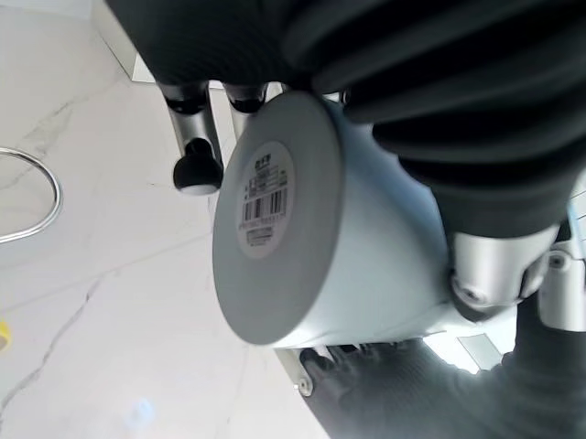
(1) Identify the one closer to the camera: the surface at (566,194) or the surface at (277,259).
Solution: The surface at (566,194).
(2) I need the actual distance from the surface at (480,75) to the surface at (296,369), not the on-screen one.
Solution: 0.167 m.
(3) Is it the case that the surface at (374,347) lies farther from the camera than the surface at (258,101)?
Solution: Yes.
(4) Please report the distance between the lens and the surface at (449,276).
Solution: 0.086 m.
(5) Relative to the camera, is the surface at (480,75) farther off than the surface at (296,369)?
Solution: No.
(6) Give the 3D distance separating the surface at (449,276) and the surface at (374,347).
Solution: 0.079 m.
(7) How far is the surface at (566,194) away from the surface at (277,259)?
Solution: 0.068 m.
